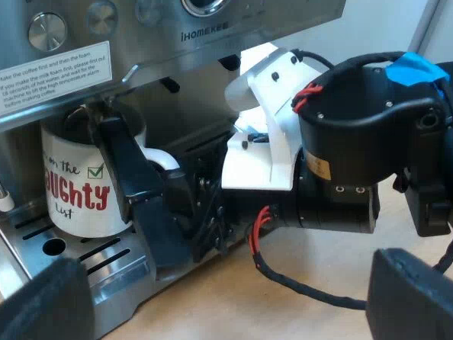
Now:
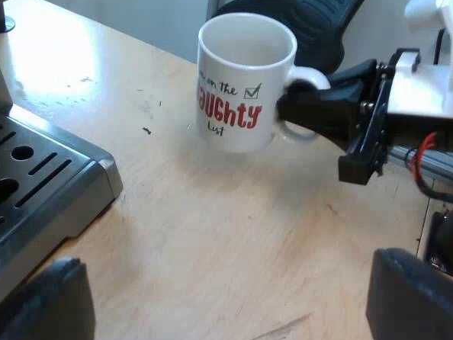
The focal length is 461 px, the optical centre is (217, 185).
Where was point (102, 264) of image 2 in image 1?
[281, 260]
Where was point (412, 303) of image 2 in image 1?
on the gripper
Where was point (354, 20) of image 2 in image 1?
out of view
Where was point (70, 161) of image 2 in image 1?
hidden
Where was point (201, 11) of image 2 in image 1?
hidden
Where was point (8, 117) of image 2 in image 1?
[234, 126]
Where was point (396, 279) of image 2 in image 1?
on the gripper
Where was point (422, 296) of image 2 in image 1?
on the gripper
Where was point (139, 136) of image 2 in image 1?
hidden
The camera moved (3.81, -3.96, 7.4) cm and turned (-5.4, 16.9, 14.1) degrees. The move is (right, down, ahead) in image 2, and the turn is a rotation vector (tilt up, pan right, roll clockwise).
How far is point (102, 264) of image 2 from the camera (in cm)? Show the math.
Same point in image 1: (281, 260)
Lens distortion: small
With the camera's turn undone = (281, 260) rotated by (5.4, -16.9, -14.1) degrees = (156, 215)
Disparity in x = 156 - 102 = 54 px
Pixels from centre = 156 - 217 = -61 px
Depth = (focal length * move right - pixels from centre * move ahead) / disparity = (461 * 3.81 - (-61) * 7.4) / 54 = (1756.41 - (-451.4)) / 54 = 2207.81 / 54 = 40.9 cm
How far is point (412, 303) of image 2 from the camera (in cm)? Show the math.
Same point in image 1: it moves with the camera, so can't triangulate
Depth ≈ 9.6 cm
